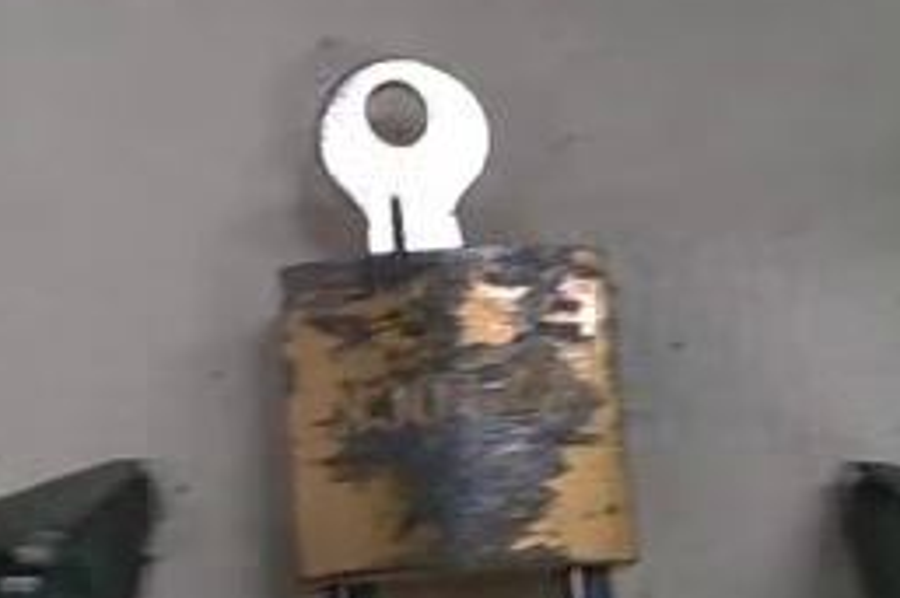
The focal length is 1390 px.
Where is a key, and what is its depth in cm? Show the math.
Location: (400, 155)
Edges: (320, 157), (488, 157)
Apparent size = 488 − 320 = 168 px
Real size ≈ 1.2 cm
Depth = focal length × real size ÷ apparent size = 1390 × 1.2 ÷ 168 = 9.9 cm
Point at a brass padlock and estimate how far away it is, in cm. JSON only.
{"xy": [453, 463], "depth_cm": 9.1}
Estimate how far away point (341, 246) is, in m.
0.10
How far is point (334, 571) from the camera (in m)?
0.09
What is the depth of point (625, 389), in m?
0.10
